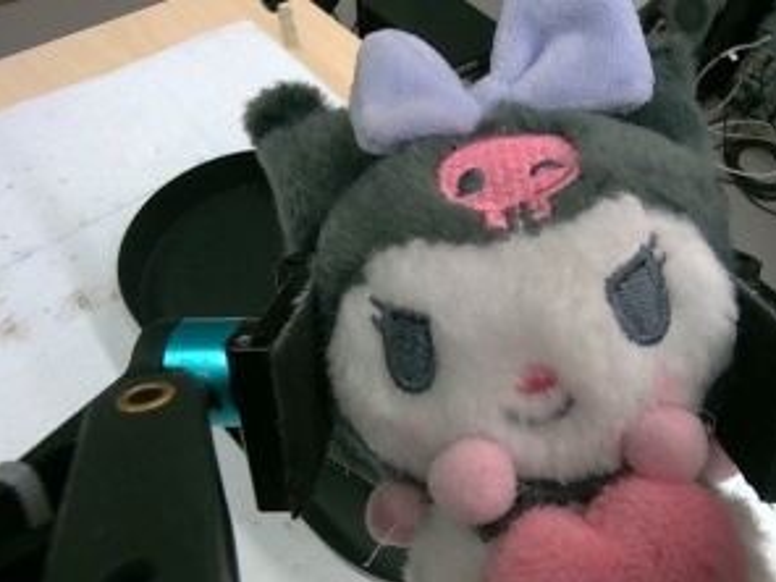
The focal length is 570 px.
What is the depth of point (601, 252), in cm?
7.8
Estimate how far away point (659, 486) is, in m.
0.073
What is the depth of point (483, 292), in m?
0.077
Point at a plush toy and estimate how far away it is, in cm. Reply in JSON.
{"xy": [502, 205], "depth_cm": 8.2}
